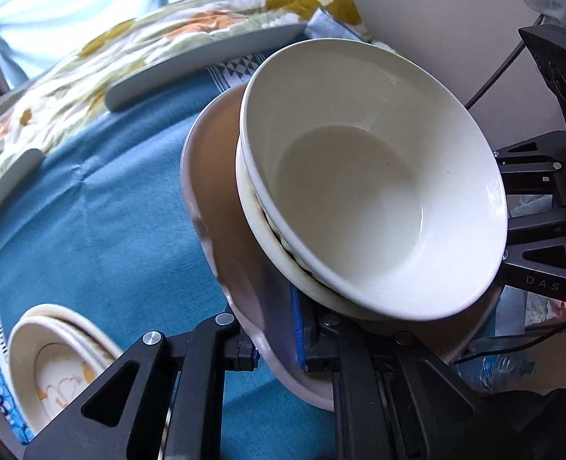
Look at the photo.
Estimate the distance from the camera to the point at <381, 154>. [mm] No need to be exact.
127mm
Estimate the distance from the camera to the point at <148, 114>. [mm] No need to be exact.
192mm
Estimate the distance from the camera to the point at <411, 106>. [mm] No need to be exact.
110mm
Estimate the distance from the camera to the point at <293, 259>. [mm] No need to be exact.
68mm
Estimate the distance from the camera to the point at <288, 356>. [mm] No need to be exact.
76mm
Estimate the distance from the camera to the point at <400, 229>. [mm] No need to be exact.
117mm
